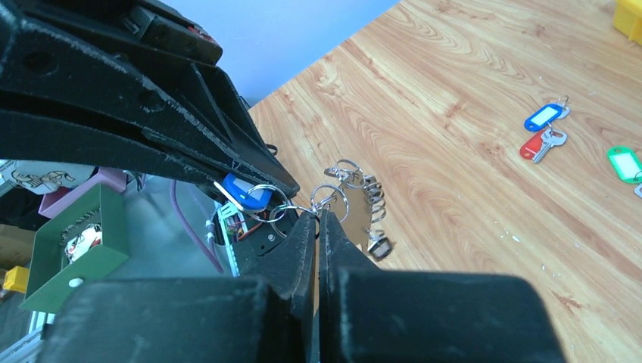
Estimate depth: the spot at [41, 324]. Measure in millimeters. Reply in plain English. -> The spot at [41, 324] is at a depth of 593 millimeters.
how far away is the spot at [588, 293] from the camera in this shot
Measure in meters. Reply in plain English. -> The z-distance from the camera to the spot at [588, 293] is 0.307 meters.
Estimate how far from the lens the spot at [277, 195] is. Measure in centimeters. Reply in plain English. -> The depth of the spot at [277, 195] is 16.1 centimeters.
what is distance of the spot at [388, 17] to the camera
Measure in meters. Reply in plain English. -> The spot at [388, 17] is at a depth of 0.666 meters.
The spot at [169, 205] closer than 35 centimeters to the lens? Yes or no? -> no
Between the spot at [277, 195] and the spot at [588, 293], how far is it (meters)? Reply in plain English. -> The real-world distance between the spot at [588, 293] and the spot at [277, 195] is approximately 0.331 meters.
